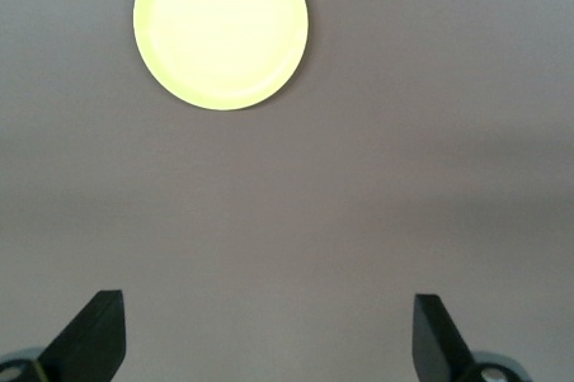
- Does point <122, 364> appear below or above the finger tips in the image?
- below
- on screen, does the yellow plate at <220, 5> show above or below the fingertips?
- above
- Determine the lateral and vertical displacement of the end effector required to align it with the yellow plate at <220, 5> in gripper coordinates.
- 78 millimetres left / 147 millimetres up
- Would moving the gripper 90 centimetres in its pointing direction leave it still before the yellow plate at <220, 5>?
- nope
